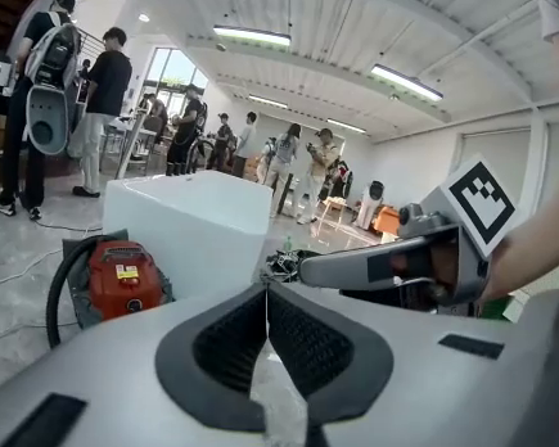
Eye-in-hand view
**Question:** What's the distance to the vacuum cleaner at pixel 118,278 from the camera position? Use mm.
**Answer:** 446 mm

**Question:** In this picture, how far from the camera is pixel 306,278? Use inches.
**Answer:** 6.4 in

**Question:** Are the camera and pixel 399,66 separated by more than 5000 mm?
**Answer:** No

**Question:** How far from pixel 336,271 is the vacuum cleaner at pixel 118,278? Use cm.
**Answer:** 58.2 cm

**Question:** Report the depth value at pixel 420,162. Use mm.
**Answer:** 3883 mm

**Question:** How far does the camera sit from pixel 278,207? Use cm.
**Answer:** 344.9 cm

